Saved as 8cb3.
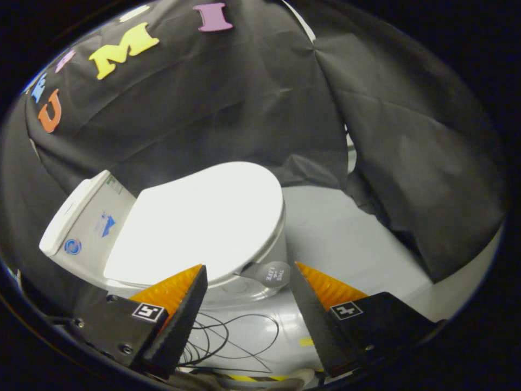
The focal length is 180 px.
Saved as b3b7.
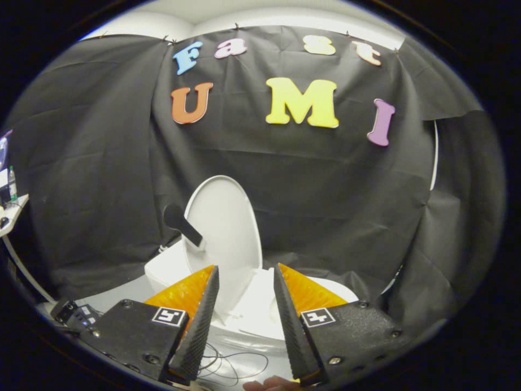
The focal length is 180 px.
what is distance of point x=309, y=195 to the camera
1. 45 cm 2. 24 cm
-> 1
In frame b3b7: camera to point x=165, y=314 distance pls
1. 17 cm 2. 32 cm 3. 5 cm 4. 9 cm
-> 3
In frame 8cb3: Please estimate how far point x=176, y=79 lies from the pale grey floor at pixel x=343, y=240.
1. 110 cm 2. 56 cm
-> 1
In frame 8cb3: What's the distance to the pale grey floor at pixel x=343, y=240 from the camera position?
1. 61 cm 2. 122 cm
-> 1
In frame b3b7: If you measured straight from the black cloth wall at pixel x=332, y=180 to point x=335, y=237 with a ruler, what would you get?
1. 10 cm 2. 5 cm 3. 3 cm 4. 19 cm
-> 4
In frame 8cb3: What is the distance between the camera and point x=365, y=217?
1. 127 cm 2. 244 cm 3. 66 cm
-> 3
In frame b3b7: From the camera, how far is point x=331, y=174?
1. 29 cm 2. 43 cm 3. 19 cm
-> 2
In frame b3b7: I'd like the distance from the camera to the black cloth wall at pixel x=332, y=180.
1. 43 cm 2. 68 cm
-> 1
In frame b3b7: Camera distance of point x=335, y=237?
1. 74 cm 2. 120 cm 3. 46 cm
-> 3
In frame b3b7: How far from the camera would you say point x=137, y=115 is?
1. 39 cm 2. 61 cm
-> 1
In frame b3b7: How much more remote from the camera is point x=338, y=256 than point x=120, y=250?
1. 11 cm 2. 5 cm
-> 1
